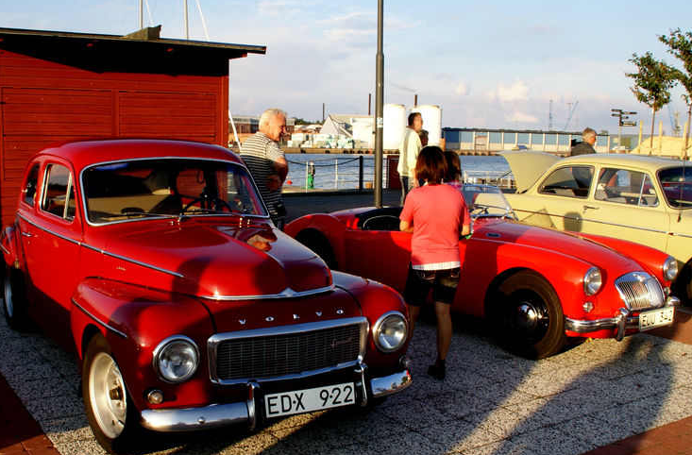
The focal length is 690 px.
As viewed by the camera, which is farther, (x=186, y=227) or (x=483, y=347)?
(x=483, y=347)

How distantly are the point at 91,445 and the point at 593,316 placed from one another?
3968mm

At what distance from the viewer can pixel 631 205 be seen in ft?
28.4

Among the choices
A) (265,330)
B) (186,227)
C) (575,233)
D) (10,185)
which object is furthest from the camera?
(10,185)

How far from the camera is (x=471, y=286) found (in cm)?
653

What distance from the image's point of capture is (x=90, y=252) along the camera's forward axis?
15.3 feet

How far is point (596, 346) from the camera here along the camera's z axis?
263 inches

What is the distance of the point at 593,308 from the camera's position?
225 inches

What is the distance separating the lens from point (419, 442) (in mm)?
4365

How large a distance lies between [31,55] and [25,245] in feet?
15.4

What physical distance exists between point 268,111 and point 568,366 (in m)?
3.77

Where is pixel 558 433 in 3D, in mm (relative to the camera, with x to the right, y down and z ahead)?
(1405, 1366, 4595)

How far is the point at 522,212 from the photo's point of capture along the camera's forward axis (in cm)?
928

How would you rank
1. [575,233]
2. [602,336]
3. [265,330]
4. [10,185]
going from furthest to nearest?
[10,185]
[575,233]
[602,336]
[265,330]

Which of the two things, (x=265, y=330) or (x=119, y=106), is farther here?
(x=119, y=106)

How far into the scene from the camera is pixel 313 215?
8.25 m

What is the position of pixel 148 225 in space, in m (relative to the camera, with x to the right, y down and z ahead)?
(-1.39, -0.02, 4.79)

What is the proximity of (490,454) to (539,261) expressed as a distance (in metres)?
2.23

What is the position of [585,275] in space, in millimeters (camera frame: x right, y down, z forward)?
(1980, 393, 5729)

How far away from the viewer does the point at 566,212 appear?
9124 millimetres

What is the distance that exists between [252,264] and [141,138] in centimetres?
225

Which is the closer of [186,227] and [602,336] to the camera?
[186,227]

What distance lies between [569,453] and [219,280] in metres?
2.41
